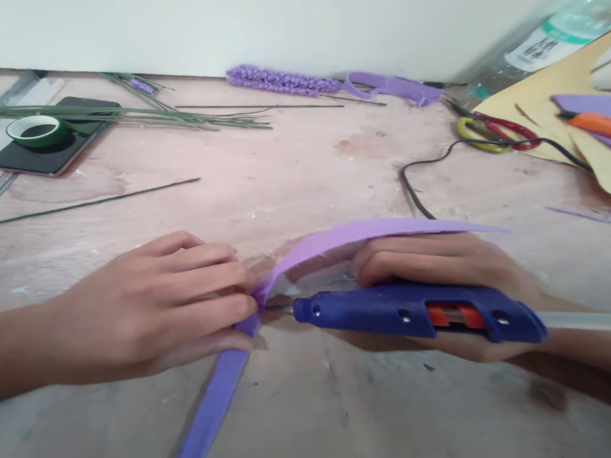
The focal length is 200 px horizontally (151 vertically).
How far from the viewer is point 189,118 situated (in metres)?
0.221

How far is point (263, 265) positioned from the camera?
0.173m

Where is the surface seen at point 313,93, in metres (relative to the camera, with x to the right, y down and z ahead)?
(0.010, -0.275, 0.321)

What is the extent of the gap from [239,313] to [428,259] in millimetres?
112

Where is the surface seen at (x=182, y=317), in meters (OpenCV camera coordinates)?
(-0.054, 0.054, 0.081)

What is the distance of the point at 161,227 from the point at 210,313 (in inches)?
4.86

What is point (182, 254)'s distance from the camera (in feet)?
0.337

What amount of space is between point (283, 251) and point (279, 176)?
115 mm

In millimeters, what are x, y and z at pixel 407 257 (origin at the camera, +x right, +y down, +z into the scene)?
(56, 22, 143)

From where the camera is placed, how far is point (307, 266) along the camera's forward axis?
0.185 metres

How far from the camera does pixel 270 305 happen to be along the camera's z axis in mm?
157

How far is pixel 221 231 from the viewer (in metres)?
0.176

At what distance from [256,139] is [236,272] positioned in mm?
234

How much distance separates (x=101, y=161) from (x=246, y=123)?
18.8 cm

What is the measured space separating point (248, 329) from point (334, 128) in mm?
329

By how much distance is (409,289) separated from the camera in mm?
136

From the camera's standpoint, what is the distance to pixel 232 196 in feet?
0.648

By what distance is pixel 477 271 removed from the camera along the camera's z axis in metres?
0.134
